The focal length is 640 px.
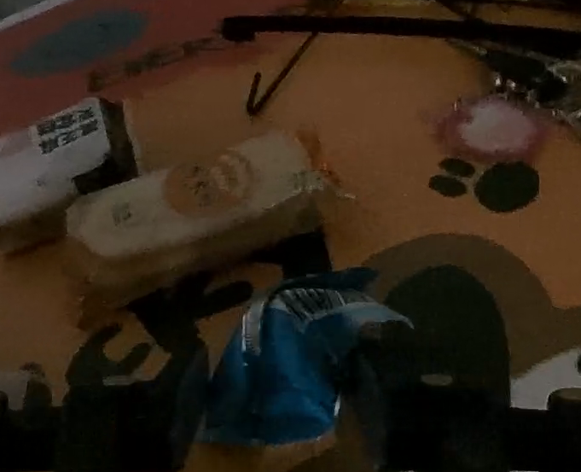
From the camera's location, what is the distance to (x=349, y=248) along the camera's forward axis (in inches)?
8.26

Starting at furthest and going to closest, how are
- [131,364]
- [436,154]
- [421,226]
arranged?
[436,154] → [421,226] → [131,364]

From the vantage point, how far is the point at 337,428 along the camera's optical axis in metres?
0.162

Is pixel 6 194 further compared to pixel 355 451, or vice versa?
pixel 6 194

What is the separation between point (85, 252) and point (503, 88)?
0.181 meters

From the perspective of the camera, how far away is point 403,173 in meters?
0.234

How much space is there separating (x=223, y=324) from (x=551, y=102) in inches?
6.31

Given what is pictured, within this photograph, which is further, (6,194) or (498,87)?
(498,87)

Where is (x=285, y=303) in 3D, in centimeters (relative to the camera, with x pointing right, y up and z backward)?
(-0.1, -1.5, -14.0)

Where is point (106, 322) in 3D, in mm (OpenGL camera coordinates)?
(-61, -29, -204)

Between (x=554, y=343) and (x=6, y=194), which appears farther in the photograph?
(x=6, y=194)

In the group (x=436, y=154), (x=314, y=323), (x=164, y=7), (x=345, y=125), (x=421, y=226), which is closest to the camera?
(x=314, y=323)

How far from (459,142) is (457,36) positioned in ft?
0.274

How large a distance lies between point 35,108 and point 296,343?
263 mm

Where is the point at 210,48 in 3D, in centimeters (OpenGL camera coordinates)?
(-4.5, 10.5, -34.4)

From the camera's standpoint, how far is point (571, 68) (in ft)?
0.816

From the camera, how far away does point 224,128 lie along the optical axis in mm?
277

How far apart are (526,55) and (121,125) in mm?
178

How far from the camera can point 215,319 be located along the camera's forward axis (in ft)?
0.647

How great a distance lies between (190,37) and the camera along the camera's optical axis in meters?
0.360

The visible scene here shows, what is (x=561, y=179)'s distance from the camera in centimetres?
21.6

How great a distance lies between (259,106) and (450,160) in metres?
0.092

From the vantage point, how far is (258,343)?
13.3 cm
